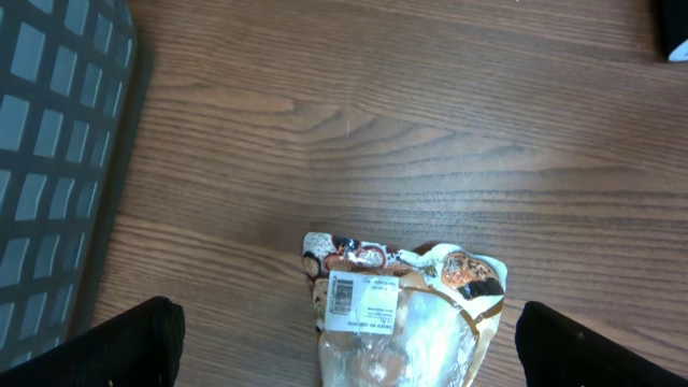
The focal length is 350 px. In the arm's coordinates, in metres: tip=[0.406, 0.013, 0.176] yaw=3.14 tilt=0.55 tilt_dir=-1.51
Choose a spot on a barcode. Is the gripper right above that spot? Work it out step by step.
Barcode: pixel (342, 284)
Where the gripper would land: (353, 262)
Gap right in the picture ~ -0.008 m
Gap up in the picture ~ -0.015 m
Picture right, in the arm's axes = (cos(yaw), sin(yaw)) = (cos(3.14), sin(3.14)) = (-1.000, 0.002)
Picture up, in the arm's axes = (-sin(yaw), cos(yaw)) = (-0.002, -1.000)
Move = gap right * picture right + gap up * picture up = -0.008 * (-1.000, 0.002) + (-0.015) * (-0.002, -1.000) = (0.008, 0.015) m
Goal = tip + move = (0.406, 0.013) + (0.008, 0.015) = (0.414, 0.028) m
Length of the move = sqrt(0.008**2 + 0.015**2) = 0.017 m
Lined up (within 0.02 m)? 0.017 < 0.02, so yes
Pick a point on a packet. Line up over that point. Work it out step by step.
Packet: pixel (406, 305)
Where the gripper would land: (353, 262)
Gap right in the picture ~ 0.037 m
Gap up in the picture ~ -0.030 m
Picture right, in the arm's axes = (cos(yaw), sin(yaw)) = (cos(3.14), sin(3.14)) = (-1.000, 0.002)
Picture up, in the arm's axes = (-sin(yaw), cos(yaw)) = (-0.002, -1.000)
Move = gap right * picture right + gap up * picture up = 0.037 * (-1.000, 0.002) + (-0.030) * (-0.002, -1.000) = (-0.037, 0.030) m
Goal = tip + move = (0.406, 0.013) + (-0.037, 0.030) = (0.369, 0.043) m
Length of the move = sqrt((-0.037)**2 + 0.030**2) = 0.048 m
Lined up to begin with (within 0.02 m)? 0.048 >= 0.02, so no
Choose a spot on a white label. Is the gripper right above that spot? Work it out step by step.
White label: pixel (361, 294)
Where the gripper would land: (353, 262)
Gap right in the picture ~ 0.005 m
Gap up in the picture ~ -0.021 m
Picture right, in the arm's axes = (cos(yaw), sin(yaw)) = (cos(3.14), sin(3.14)) = (-1.000, 0.002)
Picture up, in the arm's axes = (-sin(yaw), cos(yaw)) = (-0.002, -1.000)
Move = gap right * picture right + gap up * picture up = 0.005 * (-1.000, 0.002) + (-0.021) * (-0.002, -1.000) = (-0.005, 0.021) m
Goal = tip + move = (0.406, 0.013) + (-0.005, 0.021) = (0.401, 0.034) m
Length of the move = sqrt((-0.005)**2 + 0.021**2) = 0.022 m
Lined up (within 0.02 m)? 0.022 >= 0.02, so no
